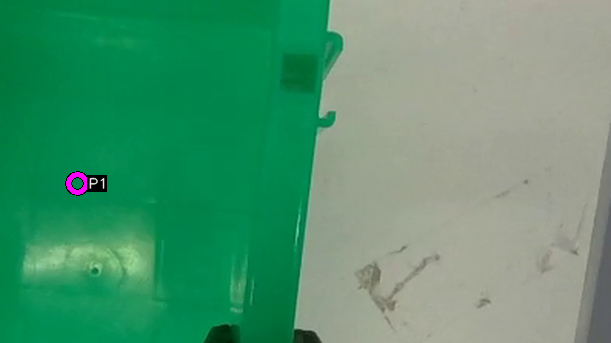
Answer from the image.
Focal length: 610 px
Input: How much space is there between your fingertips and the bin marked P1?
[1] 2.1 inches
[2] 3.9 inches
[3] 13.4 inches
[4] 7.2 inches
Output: [2] 3.9 inches
